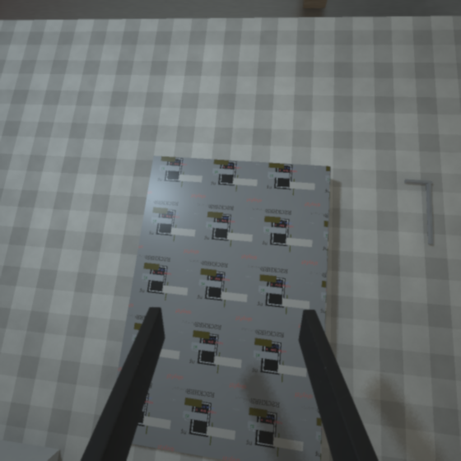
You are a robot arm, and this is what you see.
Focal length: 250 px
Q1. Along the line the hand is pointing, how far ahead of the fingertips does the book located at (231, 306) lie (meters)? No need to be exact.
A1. 0.07

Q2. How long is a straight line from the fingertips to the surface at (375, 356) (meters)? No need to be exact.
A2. 0.16

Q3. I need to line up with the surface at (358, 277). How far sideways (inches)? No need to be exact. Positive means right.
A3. 5

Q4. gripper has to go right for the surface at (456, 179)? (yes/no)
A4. yes

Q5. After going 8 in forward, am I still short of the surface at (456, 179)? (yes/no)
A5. no

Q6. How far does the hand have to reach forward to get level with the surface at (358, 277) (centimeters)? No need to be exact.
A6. 9

